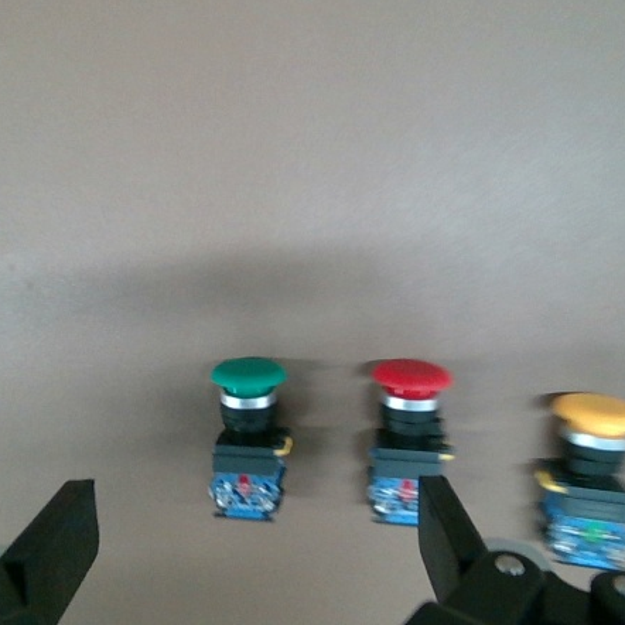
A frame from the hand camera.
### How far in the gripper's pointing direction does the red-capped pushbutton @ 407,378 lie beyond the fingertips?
0.095 m from the fingertips.

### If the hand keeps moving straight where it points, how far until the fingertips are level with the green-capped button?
The green-capped button: 0.105 m.

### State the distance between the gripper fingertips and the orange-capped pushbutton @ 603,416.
Approximately 0.177 m.

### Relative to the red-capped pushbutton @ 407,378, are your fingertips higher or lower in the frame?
In the frame, the fingertips appear lower than the red-capped pushbutton @ 407,378.

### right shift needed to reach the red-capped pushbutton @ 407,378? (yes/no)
yes

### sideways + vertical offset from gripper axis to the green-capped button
I'd say 0.009 m to the left and 0.004 m up.

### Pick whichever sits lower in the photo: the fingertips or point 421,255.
In the photo, the fingertips appear lower than point 421,255.

